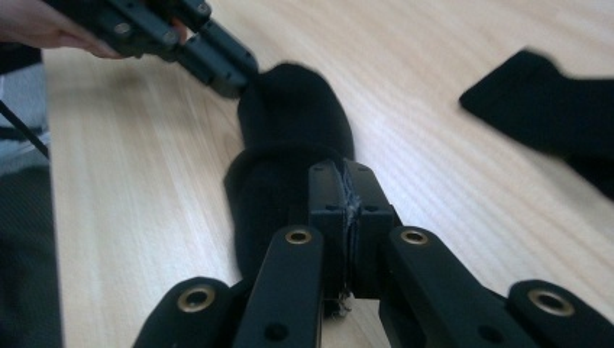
From the lens, point (175, 324) is about 53mm away.
The estimated depth of point (62, 52) from the camera is 316mm.
In camera coordinates, point (497, 228) has a depth of 168mm.
Looking at point (58, 60) and point (345, 282), what sits nearer the lens is point (345, 282).
The camera sees point (510, 115) at a depth of 199mm.
The depth at point (96, 34) is 180mm.
